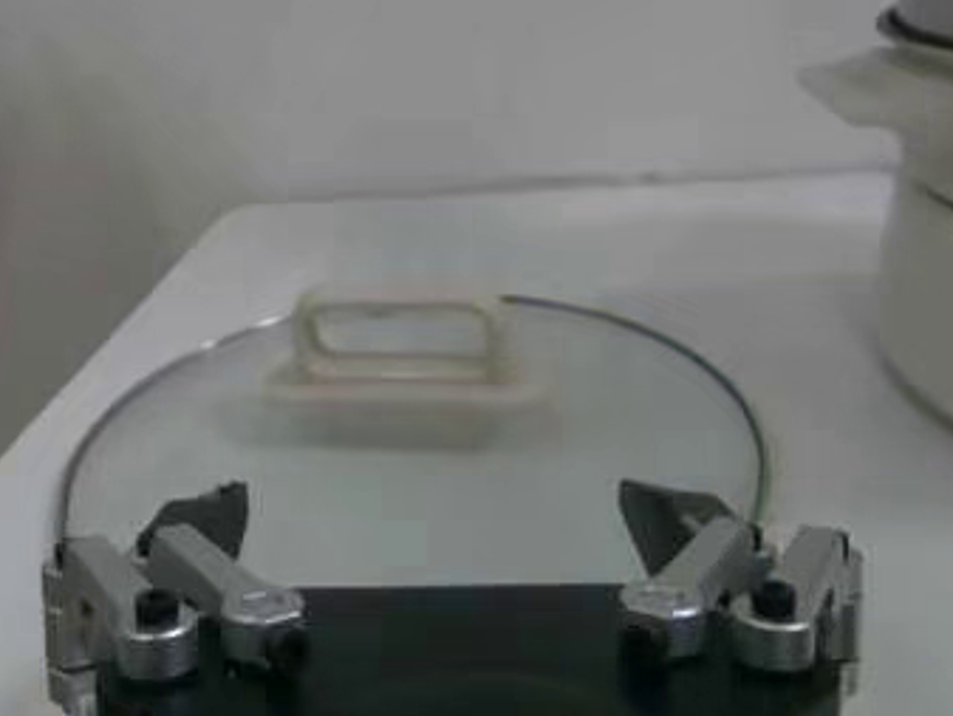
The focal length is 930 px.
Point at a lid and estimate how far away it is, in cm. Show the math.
Pixel: (431, 431)
Endpoints: (80, 441), (762, 441)
Apparent span = 762 - 80 = 682 px
Real span ≈ 29.1 cm
Depth = focal length × real span / apparent span = 930 × 29.1 / 682 = 39.7 cm
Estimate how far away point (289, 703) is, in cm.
14.4
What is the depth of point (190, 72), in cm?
71.7
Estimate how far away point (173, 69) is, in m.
0.718
